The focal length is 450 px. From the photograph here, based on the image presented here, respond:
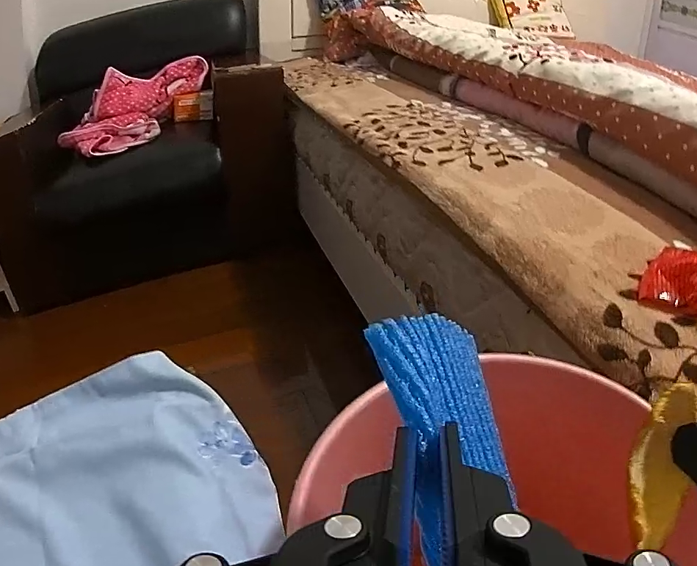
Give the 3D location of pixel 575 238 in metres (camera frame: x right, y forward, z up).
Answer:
(0.224, 0.410, 0.048)

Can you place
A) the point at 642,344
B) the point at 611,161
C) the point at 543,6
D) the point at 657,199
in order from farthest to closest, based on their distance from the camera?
the point at 543,6, the point at 611,161, the point at 657,199, the point at 642,344

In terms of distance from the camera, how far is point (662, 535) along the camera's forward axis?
12.3 centimetres

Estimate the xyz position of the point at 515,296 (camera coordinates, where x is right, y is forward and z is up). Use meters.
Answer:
(0.168, 0.437, -0.012)

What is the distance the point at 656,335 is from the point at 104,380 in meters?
0.408

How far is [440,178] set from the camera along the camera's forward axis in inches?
22.02

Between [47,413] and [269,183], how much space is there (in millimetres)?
1031

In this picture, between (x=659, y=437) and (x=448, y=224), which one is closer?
(x=659, y=437)

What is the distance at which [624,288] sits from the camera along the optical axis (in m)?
0.342

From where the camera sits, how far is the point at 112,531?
202mm

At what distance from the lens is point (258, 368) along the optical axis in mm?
987

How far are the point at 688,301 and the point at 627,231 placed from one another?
0.429 ft

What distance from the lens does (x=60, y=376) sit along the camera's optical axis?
37.85 inches

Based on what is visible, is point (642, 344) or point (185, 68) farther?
point (185, 68)

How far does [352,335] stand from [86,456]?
0.849 meters

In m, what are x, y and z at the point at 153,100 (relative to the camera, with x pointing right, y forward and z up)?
(-0.623, 1.242, 0.568)

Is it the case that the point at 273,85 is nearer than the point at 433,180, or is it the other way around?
the point at 433,180

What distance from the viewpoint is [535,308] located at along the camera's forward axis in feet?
1.293

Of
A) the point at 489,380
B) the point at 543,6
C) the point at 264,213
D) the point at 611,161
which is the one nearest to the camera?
the point at 489,380

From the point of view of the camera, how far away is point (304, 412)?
2.915 feet

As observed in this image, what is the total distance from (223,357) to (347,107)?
60.9 cm

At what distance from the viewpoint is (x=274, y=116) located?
3.674ft

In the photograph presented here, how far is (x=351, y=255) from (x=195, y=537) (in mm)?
767
